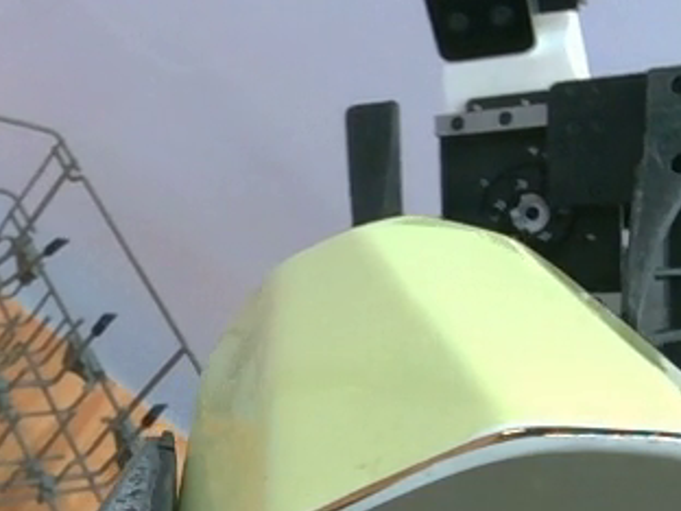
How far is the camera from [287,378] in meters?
0.119

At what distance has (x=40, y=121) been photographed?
0.835 meters

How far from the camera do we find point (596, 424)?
0.094m

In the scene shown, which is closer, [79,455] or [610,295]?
[610,295]

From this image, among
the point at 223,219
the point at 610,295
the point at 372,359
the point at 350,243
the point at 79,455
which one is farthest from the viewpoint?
the point at 223,219

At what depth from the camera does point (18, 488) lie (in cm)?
65.4

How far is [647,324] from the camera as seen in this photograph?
34.8cm

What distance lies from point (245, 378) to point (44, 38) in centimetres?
74.9

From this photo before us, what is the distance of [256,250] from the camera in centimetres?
85.2

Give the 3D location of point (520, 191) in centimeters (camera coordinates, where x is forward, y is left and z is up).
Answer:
(41.4, -7.4, 2.6)

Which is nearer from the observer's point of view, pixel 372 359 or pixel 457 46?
pixel 372 359

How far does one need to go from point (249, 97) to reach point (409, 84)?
132mm

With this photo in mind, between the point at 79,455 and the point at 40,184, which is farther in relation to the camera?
the point at 40,184

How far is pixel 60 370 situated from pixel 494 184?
0.463m

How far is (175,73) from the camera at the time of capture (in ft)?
2.647

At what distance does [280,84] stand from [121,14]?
0.481ft

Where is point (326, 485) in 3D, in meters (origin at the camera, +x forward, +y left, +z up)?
(0.092, 0.002, -0.023)

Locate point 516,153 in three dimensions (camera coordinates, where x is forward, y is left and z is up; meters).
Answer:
(0.417, -0.073, 0.042)

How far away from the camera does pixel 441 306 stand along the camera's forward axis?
126 millimetres

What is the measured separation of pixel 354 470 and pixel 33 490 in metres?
0.635

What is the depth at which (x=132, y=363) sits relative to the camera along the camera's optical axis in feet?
2.955

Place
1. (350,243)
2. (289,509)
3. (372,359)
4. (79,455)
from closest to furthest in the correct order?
(289,509) → (372,359) → (350,243) → (79,455)

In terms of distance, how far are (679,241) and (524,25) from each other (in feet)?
0.356
